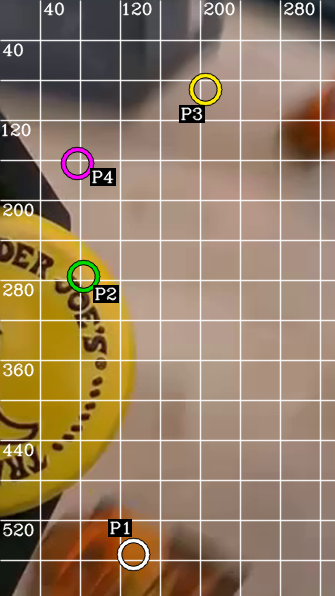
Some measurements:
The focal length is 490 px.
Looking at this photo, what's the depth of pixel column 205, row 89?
About 37.5 centimeters from the camera.
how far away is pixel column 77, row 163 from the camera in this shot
Its depth is about 31.3 centimeters.
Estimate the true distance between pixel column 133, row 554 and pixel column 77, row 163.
I'd say 22.8 centimeters.
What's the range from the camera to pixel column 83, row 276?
Around 7.7 centimeters.
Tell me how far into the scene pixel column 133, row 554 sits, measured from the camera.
Estimated at 22.7 centimeters.
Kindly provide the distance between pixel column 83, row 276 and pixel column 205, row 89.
I get 33.8 centimeters.
